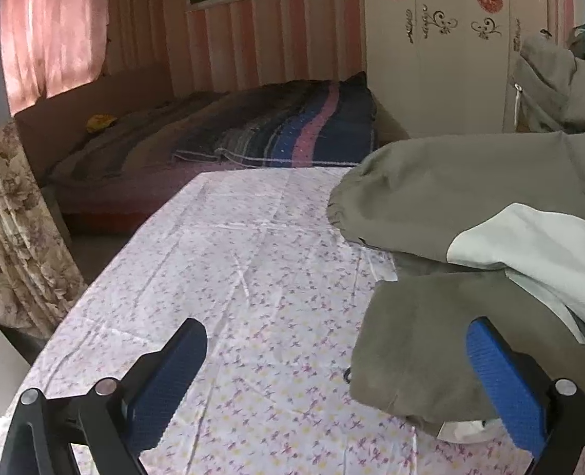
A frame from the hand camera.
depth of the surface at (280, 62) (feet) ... 9.4
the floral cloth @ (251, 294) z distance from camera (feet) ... 1.0
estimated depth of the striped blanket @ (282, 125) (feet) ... 4.9
